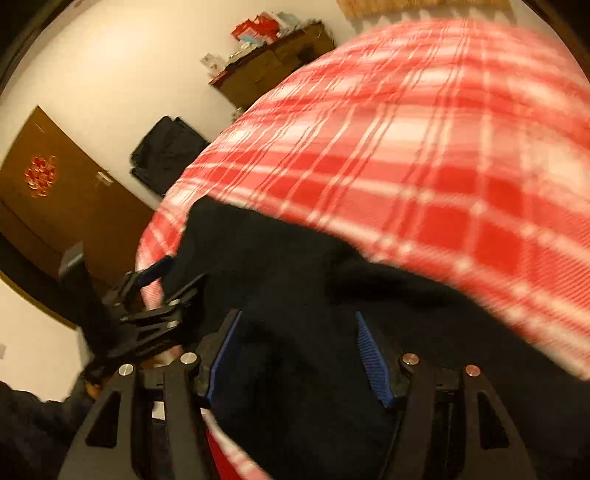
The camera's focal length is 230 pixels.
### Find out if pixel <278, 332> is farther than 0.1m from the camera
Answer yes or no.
Yes.

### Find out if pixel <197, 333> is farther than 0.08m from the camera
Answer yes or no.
Yes.

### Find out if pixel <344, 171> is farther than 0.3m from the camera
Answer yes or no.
No.

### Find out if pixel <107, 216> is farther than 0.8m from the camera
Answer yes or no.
Yes.

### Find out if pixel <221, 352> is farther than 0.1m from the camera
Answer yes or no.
No.

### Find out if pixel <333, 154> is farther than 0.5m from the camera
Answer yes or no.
No.

